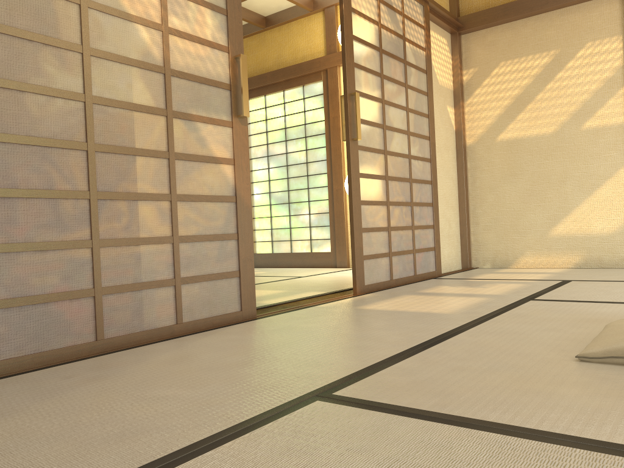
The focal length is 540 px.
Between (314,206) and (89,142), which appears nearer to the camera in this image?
(89,142)

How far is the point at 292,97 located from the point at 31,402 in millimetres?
5435

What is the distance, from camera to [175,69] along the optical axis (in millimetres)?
2344

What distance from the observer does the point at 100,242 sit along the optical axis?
2031 mm

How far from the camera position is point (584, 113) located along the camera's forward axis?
4548 millimetres

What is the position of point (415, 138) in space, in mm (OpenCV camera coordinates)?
(811, -749, 4217)

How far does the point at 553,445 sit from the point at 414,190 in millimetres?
3284

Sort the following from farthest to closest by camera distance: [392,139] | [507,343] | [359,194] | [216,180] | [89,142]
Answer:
1. [392,139]
2. [359,194]
3. [216,180]
4. [89,142]
5. [507,343]

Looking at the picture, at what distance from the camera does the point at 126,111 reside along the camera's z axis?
2.15m

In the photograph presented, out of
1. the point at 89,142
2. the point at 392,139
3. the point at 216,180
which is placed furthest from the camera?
the point at 392,139

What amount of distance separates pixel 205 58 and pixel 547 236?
139 inches

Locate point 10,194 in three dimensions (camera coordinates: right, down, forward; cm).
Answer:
(-99, -13, 178)

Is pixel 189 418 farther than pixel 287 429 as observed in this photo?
Yes

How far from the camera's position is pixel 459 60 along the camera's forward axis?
5093 mm

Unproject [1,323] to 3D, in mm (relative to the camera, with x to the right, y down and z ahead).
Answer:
(-1004, 291, 1748)

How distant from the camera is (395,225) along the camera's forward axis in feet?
12.8

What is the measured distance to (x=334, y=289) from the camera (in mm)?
3774

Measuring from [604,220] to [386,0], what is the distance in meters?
2.53

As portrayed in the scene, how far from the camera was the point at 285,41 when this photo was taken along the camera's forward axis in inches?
253

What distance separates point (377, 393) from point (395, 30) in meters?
3.32

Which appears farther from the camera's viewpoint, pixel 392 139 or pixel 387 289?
pixel 392 139

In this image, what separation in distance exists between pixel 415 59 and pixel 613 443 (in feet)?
12.2

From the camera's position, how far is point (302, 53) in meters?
6.28
